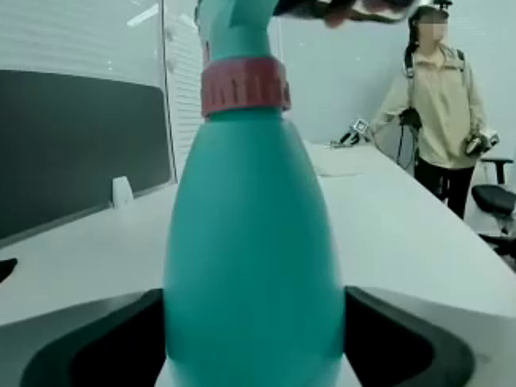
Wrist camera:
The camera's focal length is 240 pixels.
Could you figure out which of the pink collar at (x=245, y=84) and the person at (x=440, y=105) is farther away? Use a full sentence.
Of the pink collar at (x=245, y=84) and the person at (x=440, y=105), the one with the larger depth is the person.
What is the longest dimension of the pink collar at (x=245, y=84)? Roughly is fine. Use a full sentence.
The actual length of the pink collar at (x=245, y=84) is close to 1 in.
